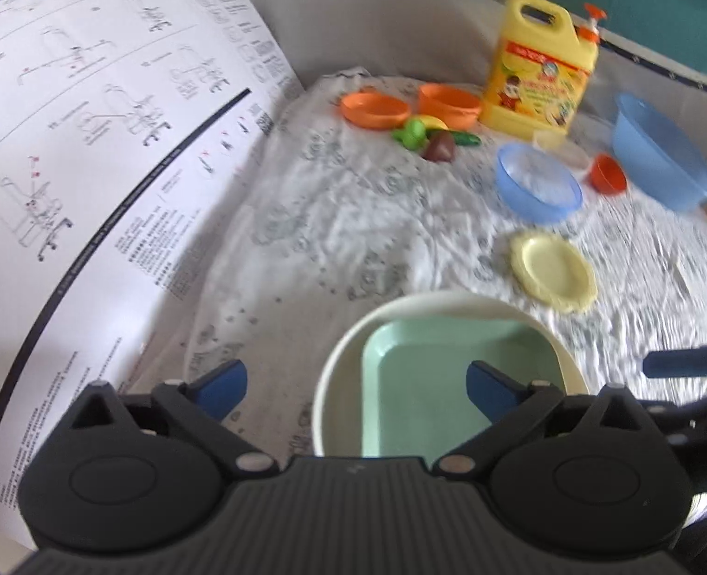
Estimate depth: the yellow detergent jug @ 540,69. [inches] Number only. 13.9
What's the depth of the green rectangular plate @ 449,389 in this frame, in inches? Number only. 8.2
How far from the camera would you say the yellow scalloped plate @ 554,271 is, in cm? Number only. 28.5
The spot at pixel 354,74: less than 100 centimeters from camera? Yep.
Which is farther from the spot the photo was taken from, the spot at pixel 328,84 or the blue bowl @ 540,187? spot at pixel 328,84
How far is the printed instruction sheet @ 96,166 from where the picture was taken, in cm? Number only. 22.2
